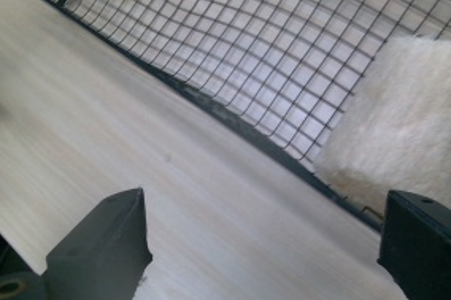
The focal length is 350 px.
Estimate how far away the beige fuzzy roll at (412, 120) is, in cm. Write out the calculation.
Real size ≈ 8.0 cm
Opposite edges: (372, 207), (450, 42)
Size in pixels = √((450 − 372)² + (207 − 42)²) = 183 px
Distance = focal length × real size / size in pixels = 350 × 8.0 / 183 = 15.3 cm
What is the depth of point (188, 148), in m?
0.258
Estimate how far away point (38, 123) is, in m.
0.312
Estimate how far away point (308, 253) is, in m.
0.221
